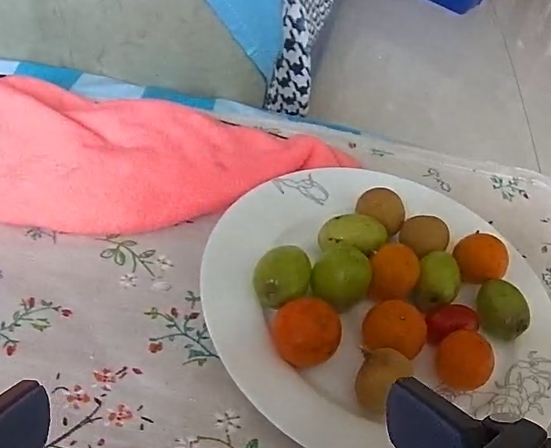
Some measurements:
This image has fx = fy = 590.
Of point <481, 155> and point <328, 327>, the one sitting further away is point <481, 155>.
Taking depth into account, point <207, 402> and point <481, 155> are 951 mm apart.
Looking through the camera, point <103, 431> is about 228 mm away.
The vector from point <328, 327> to point <70, 67> has a length of 325 mm.
By my estimate, point <293, 178> is 353 mm from the camera.
Relative to the camera, point <207, 402> sits at a depth of 249 mm.
The camera's distance to point <70, 67> is greater than its distance to point <536, 381> by 174 mm.
